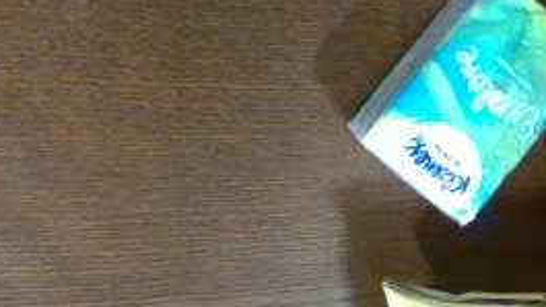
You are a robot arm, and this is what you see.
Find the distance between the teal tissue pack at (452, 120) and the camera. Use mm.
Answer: 227
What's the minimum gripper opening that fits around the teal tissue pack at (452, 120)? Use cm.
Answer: 5.3
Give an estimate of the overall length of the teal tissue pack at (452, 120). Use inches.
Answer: 2.9
